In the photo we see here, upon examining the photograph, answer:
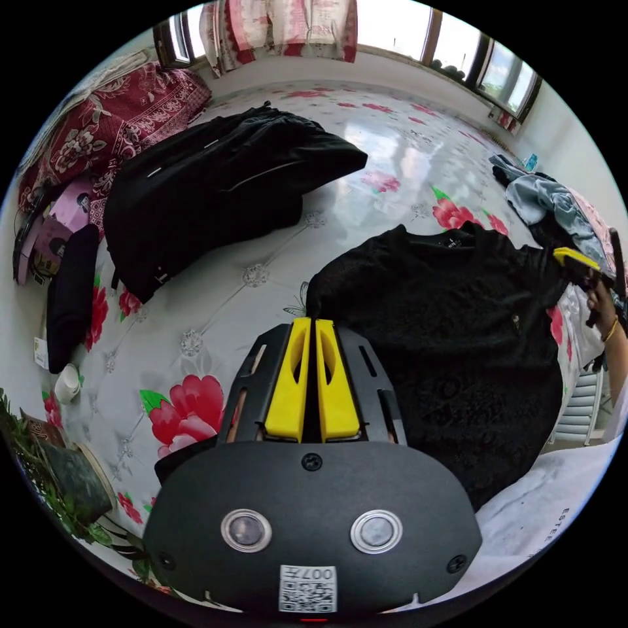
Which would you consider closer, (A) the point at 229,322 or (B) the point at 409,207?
(A) the point at 229,322

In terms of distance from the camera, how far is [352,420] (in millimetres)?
63

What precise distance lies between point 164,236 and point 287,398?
0.22 metres

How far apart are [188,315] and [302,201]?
0.23m

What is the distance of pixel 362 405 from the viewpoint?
68mm

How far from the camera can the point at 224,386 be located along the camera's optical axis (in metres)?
0.18

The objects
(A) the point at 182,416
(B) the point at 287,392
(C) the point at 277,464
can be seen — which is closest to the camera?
(C) the point at 277,464

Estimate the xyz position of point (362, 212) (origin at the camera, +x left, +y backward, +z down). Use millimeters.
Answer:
(-72, -251, -163)

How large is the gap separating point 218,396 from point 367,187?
38.9 centimetres

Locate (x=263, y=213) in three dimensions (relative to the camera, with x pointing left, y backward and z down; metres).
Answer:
(0.065, -0.202, -0.131)

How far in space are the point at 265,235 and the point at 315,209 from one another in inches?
3.43

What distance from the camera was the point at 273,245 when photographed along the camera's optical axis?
231 millimetres

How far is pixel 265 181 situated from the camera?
17.1 centimetres

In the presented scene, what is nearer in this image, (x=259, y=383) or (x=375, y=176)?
(x=259, y=383)

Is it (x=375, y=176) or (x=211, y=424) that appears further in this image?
(x=375, y=176)

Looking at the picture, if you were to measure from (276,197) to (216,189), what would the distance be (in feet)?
0.23

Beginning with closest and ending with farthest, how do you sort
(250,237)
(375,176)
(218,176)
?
1. (218,176)
2. (250,237)
3. (375,176)

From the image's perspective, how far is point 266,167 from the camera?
162 millimetres

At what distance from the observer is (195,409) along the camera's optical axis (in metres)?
0.17

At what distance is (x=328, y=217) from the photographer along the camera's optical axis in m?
0.25

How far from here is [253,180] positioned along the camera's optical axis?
166 mm

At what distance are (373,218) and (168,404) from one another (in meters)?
0.39

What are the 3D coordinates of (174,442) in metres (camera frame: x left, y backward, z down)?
(0.182, -0.162, 0.159)
